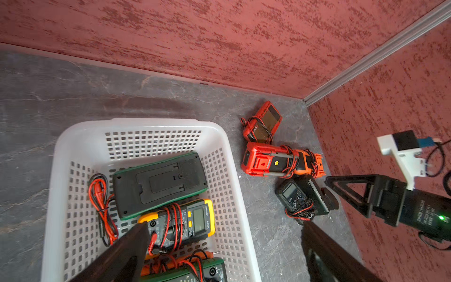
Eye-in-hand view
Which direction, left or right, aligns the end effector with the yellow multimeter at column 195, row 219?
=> left
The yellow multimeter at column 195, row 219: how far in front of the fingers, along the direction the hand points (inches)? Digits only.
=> 5.8
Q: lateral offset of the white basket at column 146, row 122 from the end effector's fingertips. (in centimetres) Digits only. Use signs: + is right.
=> -13.0
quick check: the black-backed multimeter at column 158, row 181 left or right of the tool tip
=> left
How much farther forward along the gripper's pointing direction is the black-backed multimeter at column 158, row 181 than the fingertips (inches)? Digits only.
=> 6.9
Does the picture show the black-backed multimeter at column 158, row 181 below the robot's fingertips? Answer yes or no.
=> No.
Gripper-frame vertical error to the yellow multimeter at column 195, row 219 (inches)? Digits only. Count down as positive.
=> 7.1
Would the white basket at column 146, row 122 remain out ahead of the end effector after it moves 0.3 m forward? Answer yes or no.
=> No.
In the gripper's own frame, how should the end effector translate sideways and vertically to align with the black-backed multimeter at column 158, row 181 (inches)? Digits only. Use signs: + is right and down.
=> (-4.9, 4.5)
